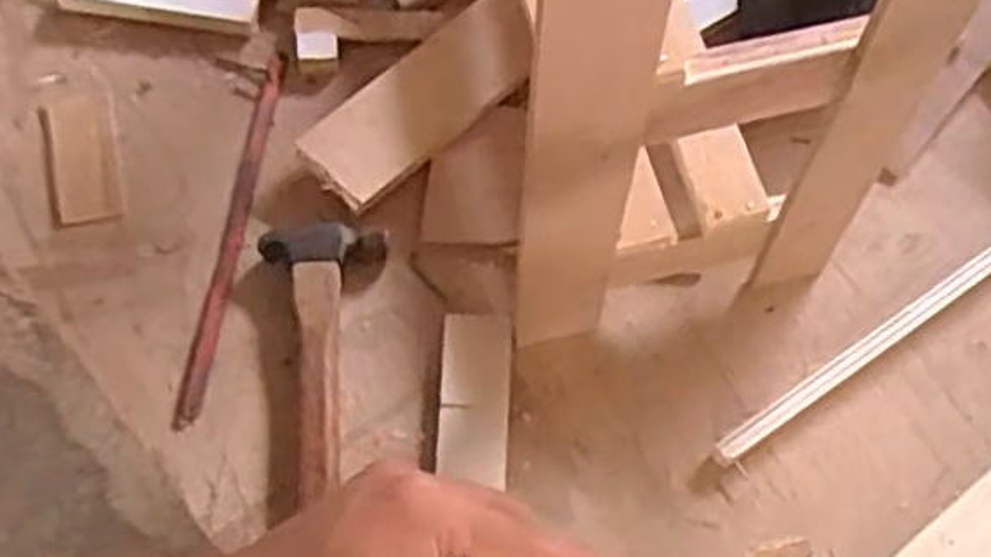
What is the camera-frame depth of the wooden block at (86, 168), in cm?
81.6
